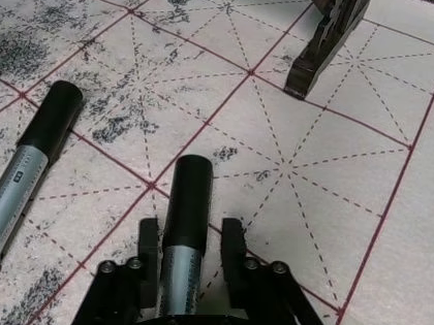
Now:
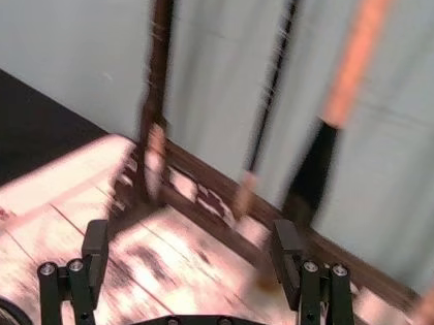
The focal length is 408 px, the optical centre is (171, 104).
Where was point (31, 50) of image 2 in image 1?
out of view
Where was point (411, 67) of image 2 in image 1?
out of view
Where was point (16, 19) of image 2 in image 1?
out of view
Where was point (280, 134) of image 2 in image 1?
out of view
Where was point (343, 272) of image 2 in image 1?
on the gripper
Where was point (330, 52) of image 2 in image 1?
out of view
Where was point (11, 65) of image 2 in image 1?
out of view
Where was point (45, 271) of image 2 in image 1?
on the gripper
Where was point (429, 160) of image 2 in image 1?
out of view
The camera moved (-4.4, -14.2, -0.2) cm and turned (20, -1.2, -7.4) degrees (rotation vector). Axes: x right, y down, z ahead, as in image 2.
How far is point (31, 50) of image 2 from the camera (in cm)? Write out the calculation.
In image 1: out of view, so can't triangulate
Depth by eye ≈ 63.3 cm
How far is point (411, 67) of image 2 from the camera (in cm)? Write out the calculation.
In image 1: out of view, so can't triangulate
Depth by eye ≈ 29.9 cm
